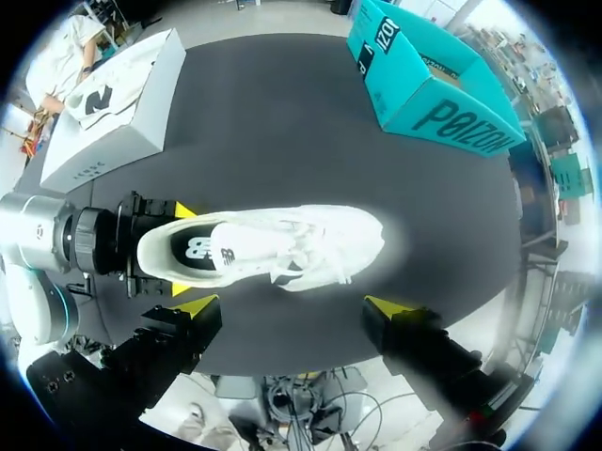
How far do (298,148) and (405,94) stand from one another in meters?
0.18

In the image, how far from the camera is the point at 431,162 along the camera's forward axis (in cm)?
30.3

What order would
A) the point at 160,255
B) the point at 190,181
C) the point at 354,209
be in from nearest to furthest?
the point at 160,255 → the point at 354,209 → the point at 190,181

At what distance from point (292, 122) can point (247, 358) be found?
15.15 inches

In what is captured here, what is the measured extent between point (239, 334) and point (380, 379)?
141.9cm

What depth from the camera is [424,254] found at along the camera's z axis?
294 mm

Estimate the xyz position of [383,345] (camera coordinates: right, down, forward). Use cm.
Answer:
(4.3, 5.8, 7.8)

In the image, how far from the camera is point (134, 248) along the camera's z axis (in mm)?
195

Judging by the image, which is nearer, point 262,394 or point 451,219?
point 451,219

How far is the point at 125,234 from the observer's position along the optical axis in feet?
0.58

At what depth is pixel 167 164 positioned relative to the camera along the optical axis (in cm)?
26.8

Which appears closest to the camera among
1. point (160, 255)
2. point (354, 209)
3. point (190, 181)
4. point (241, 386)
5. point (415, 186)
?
point (160, 255)

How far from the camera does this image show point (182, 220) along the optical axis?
0.18 metres

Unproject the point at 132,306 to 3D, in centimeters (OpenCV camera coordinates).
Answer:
(-29.6, 14.4, 25.0)

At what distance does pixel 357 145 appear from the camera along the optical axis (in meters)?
0.29

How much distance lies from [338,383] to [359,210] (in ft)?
3.16

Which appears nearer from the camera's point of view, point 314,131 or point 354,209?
point 354,209

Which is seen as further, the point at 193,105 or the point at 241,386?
the point at 241,386

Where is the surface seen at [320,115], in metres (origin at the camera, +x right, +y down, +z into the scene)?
(0.042, -0.187, 0.291)

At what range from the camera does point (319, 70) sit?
0.976ft

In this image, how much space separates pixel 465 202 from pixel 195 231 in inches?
19.60

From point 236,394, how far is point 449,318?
3.169 feet

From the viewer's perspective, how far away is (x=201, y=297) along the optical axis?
0.860ft
